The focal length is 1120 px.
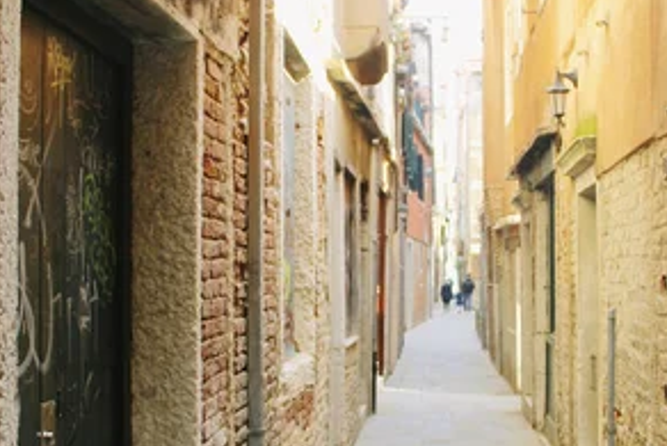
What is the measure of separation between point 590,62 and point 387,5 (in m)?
3.07

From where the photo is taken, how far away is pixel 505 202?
726 inches

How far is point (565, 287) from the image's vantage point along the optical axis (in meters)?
9.26

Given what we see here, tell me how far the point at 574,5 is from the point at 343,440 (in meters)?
4.29

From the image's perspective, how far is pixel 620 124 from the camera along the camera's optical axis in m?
6.42

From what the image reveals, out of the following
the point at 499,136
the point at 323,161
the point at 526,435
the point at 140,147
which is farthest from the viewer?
the point at 499,136

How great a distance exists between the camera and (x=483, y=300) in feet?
79.7

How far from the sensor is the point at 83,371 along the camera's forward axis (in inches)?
143

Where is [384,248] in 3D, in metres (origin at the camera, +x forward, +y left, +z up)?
(17.91, -0.83, -0.40)

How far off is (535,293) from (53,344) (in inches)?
387

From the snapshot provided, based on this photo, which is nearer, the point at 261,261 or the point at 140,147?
the point at 140,147

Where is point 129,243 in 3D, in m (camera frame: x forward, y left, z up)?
(4.09, 0.74, -0.08)

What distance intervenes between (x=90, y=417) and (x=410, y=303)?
2475cm

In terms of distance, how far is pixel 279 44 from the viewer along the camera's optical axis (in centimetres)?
618

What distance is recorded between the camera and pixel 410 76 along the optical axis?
22020mm

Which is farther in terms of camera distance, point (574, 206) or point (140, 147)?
point (574, 206)

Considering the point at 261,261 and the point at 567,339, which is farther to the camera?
the point at 567,339

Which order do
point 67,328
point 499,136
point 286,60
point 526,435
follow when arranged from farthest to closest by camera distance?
point 499,136 → point 526,435 → point 286,60 → point 67,328

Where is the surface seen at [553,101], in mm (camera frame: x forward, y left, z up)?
(9750, -1928, 1058)

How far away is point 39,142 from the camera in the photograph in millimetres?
3295

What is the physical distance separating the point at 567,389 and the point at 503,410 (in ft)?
16.7

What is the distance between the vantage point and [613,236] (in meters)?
6.74

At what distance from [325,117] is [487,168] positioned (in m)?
13.1
